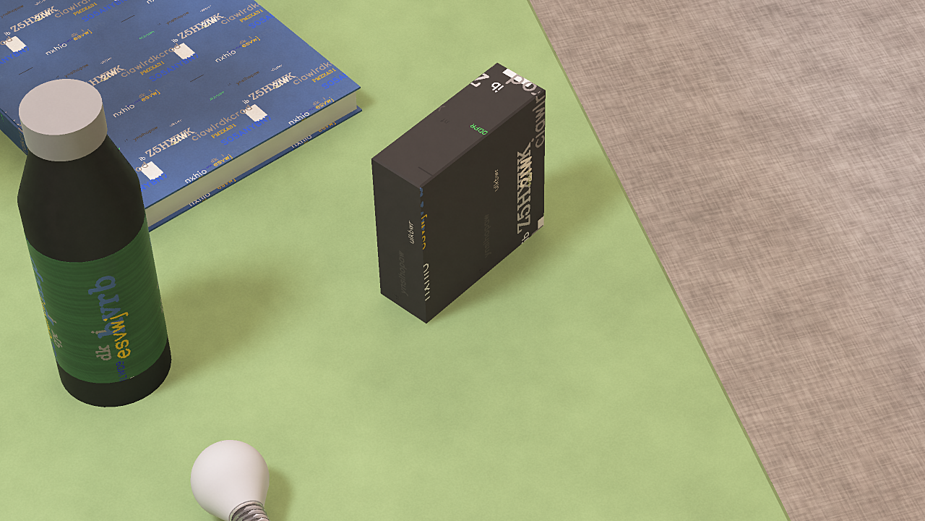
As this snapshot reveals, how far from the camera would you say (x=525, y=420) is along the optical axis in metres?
0.833

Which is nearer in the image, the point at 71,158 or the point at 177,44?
the point at 71,158

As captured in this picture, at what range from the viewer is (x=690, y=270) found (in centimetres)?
189.1

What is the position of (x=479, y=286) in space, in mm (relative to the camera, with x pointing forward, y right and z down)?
(883, 7, 11)

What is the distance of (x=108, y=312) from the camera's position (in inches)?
31.59

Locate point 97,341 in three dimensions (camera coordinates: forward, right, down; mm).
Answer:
(813, -142, 32)

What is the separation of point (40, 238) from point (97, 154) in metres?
0.041

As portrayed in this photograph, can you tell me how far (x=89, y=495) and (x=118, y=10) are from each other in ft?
0.903

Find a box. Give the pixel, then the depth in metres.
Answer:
[459, 191], 0.836 metres

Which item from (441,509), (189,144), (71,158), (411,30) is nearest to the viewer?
(71,158)

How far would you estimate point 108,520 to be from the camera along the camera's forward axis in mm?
803

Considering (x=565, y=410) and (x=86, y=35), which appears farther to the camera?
(x=86, y=35)

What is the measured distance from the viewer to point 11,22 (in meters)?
0.985

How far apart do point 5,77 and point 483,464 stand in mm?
306

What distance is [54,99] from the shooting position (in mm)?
757

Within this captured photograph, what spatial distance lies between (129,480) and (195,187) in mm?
155

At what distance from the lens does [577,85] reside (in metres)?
2.066

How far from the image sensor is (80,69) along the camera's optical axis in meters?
0.961
